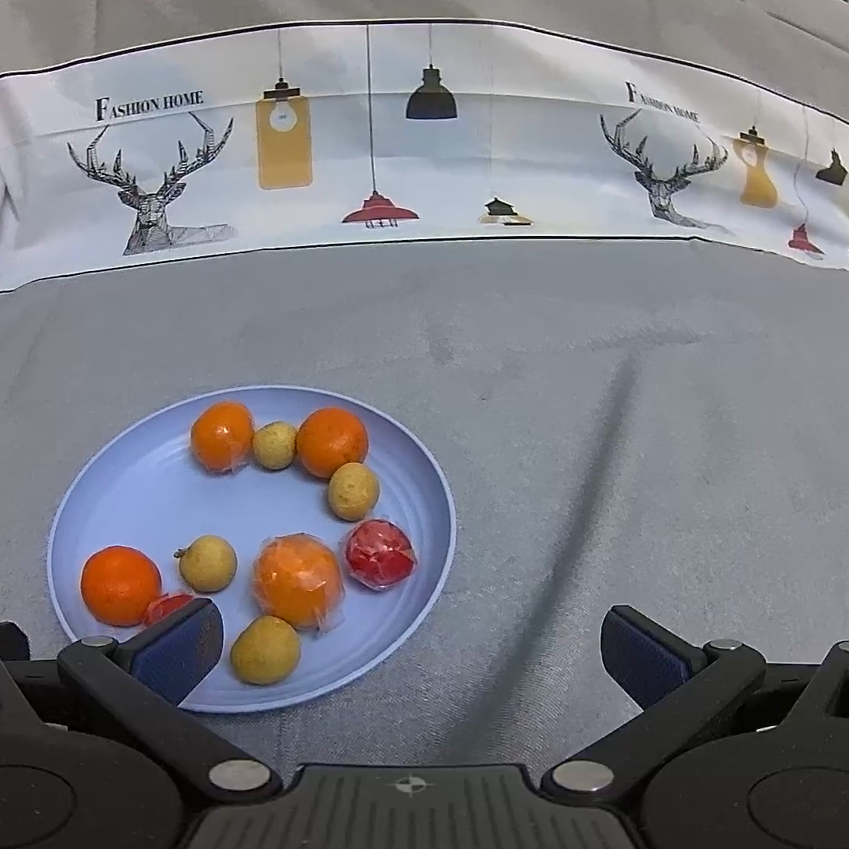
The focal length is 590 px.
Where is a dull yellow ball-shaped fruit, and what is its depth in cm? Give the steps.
Pixel: (264, 656)
Opposite edges: (243, 630), (288, 675)
Size in pixels = √((288 - 243)² + (675 - 630)²) = 64 px
Physical size ≈ 2.5 cm
Distance from the camera = focal length · physical size / size in pixels = 590 · 2.5 / 64 = 23.0 cm
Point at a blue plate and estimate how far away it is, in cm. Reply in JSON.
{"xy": [143, 494], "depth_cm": 29.9}
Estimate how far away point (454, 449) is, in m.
0.340
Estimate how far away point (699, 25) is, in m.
0.518
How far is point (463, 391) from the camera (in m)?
0.381
